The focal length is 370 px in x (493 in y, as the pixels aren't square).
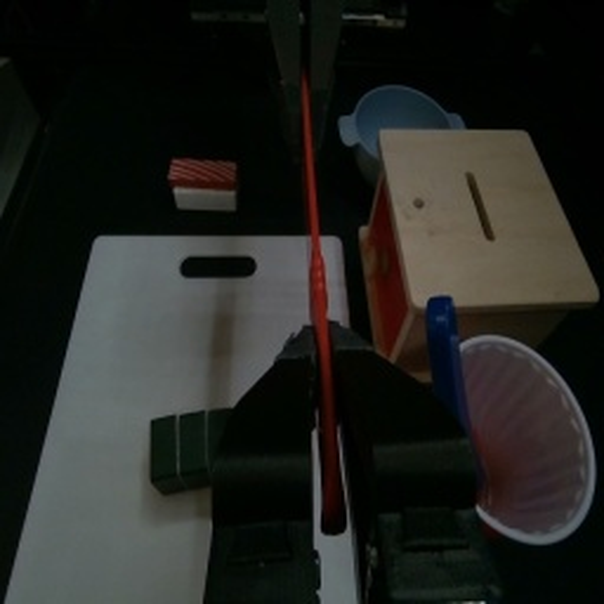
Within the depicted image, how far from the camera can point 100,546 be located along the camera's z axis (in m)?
0.257

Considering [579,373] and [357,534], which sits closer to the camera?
[357,534]

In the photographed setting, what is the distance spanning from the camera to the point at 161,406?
30.0 cm

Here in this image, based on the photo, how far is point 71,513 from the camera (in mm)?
264

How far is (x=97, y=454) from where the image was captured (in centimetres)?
28.1

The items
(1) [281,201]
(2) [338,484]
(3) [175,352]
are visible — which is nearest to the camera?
(2) [338,484]

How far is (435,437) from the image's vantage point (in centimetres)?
7.5

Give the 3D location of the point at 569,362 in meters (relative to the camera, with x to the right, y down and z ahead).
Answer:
(0.249, 0.042, 0.344)

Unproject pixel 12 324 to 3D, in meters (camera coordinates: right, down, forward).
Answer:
(-0.253, 0.014, 0.317)

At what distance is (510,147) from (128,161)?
0.376 meters

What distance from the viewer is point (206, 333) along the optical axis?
1.077ft

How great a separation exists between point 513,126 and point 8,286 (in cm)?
58.4

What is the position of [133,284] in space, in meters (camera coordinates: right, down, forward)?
(-0.160, -0.013, 0.343)

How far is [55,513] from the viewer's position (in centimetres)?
26.3

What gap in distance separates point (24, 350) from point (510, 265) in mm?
380

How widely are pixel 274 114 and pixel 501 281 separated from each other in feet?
1.046

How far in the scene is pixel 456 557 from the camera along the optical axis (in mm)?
67

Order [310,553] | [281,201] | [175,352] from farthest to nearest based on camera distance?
1. [281,201]
2. [175,352]
3. [310,553]

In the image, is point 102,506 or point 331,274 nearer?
point 102,506

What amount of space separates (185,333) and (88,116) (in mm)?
257

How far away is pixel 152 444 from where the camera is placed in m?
0.261

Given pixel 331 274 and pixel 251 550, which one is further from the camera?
pixel 331 274

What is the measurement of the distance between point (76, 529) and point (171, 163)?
25.4 centimetres
